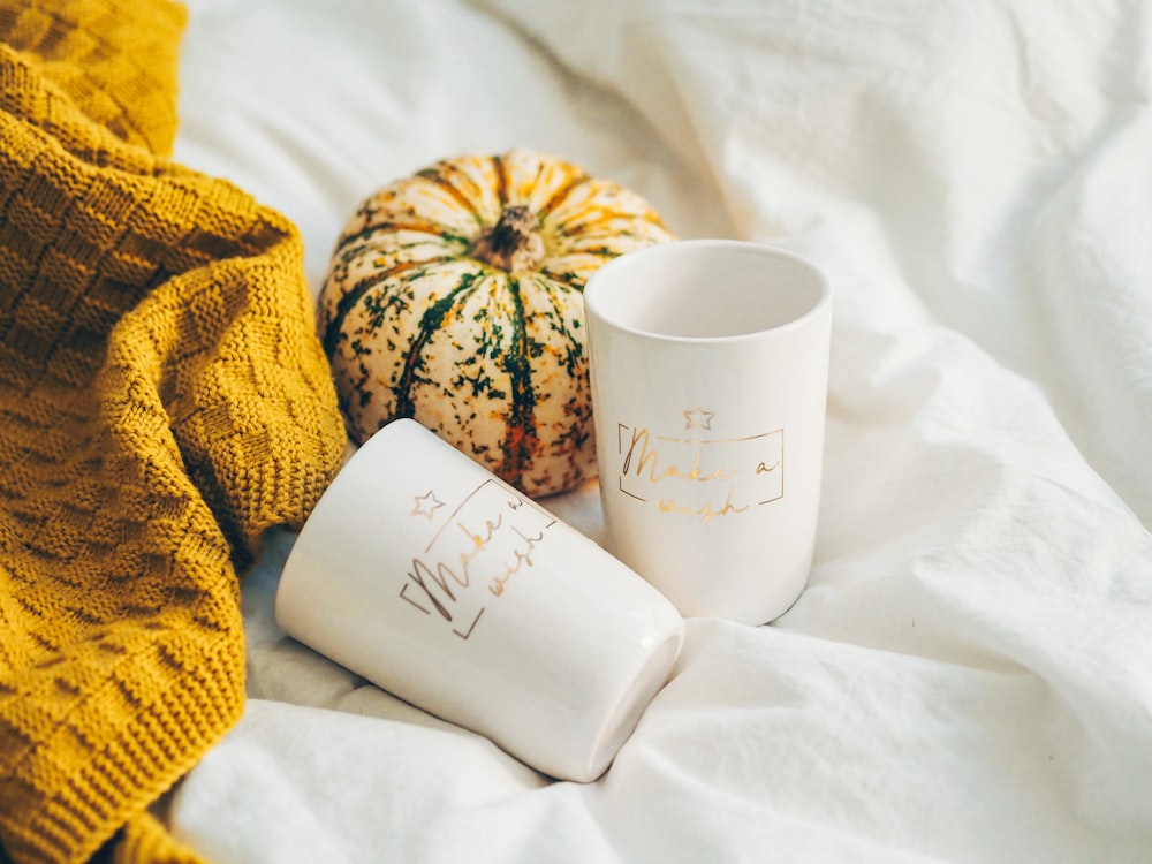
the tipped-over white ceramic mug at pixel (476, 606) width across	67 mm
est. length of the mug rim at pixel (713, 244)	76 mm
the tipped-over white ceramic mug at pixel (476, 606) depth estimate	456 mm
the white and green striped pumpkin at pixel (478, 309) width, estimated	101 mm
the tipped-over white ceramic mug at pixel (476, 606) span	111 mm
